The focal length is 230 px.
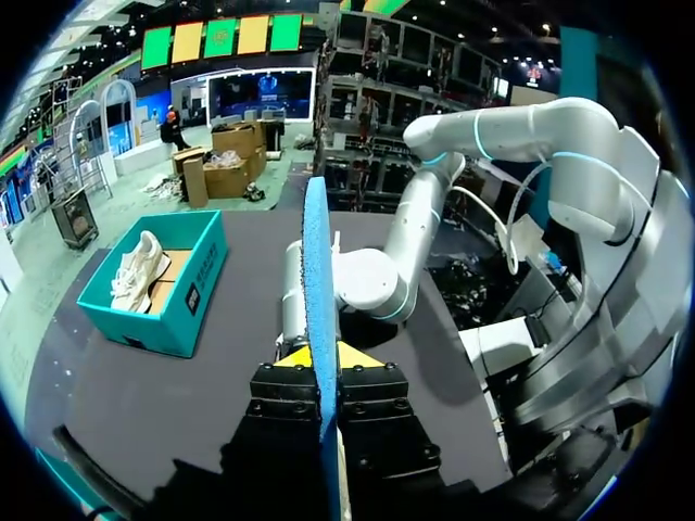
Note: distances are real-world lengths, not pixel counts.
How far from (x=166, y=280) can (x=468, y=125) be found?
2.654 ft

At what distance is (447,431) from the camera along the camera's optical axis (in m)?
0.31

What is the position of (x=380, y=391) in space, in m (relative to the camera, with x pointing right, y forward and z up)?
(0.016, 0.077, -0.050)

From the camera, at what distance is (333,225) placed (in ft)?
2.69

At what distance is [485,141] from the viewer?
301 millimetres

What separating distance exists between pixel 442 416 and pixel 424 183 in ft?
1.58

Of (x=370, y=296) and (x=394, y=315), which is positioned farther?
(x=394, y=315)

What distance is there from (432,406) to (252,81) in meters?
6.61

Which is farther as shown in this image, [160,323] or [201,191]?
[201,191]

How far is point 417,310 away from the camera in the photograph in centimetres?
54.7

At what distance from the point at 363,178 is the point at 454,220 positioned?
1.31m

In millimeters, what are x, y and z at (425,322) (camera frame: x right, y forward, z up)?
(209, 519, -154)

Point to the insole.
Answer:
(318, 293)

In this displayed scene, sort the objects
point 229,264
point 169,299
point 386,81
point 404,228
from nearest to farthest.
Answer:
point 169,299 → point 404,228 → point 229,264 → point 386,81

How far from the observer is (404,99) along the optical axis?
68.23 inches

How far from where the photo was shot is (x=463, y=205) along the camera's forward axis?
8.467 ft

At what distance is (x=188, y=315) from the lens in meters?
0.38

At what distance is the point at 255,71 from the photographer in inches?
159.11
